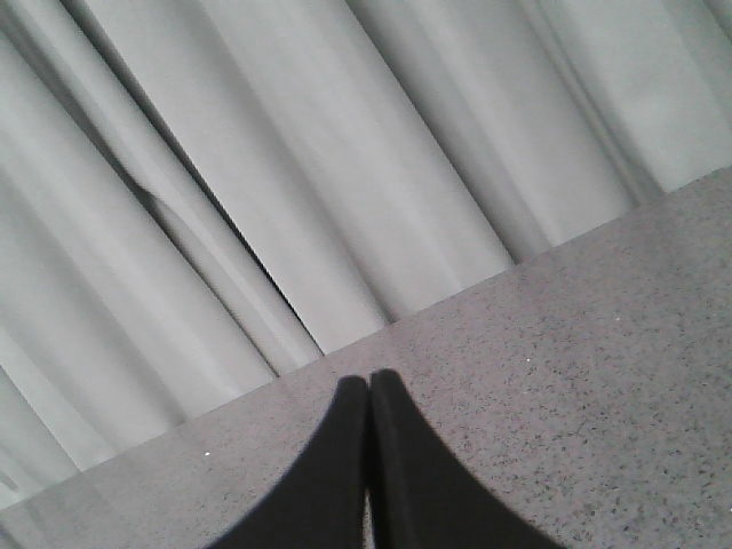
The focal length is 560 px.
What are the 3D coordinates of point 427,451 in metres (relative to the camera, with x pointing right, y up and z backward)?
(0.008, -0.028, -0.082)

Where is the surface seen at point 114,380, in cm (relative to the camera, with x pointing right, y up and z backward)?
(-35.3, -16.3, -78.0)

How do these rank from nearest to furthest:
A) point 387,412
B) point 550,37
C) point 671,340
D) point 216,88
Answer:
point 387,412, point 671,340, point 550,37, point 216,88

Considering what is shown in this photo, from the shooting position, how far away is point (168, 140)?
26.24 inches

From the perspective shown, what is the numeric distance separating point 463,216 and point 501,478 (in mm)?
336

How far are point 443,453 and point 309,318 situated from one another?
0.619 metres

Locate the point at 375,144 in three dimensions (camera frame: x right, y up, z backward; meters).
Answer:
(0.006, 0.129, -0.613)

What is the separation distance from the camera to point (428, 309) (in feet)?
2.145

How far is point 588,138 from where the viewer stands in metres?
0.584

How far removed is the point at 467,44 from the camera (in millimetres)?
563

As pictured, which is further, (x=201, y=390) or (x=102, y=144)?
(x=201, y=390)

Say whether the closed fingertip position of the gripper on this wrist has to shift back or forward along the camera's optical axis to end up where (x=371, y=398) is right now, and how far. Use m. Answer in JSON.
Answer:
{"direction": "back", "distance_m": 0.017}

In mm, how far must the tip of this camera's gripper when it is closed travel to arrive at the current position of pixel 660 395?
276

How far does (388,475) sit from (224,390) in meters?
0.724

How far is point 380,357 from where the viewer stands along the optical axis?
60.6 cm

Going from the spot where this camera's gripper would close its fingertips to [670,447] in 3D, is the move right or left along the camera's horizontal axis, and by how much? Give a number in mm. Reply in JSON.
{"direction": "right", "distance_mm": 155}

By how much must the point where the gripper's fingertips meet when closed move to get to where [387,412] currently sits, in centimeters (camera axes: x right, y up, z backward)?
(0.2, 0.7, 2.3)

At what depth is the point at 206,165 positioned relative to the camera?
2.117 feet

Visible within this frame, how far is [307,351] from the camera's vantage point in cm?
71.4

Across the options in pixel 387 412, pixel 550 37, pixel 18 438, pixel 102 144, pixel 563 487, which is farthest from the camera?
pixel 18 438

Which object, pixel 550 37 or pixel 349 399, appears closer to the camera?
pixel 349 399

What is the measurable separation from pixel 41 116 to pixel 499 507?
0.752 meters

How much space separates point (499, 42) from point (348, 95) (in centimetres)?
16.2

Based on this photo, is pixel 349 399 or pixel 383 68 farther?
pixel 383 68

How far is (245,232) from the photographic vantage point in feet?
2.182

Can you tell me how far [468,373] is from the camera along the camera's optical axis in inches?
18.67

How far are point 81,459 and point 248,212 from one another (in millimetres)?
482
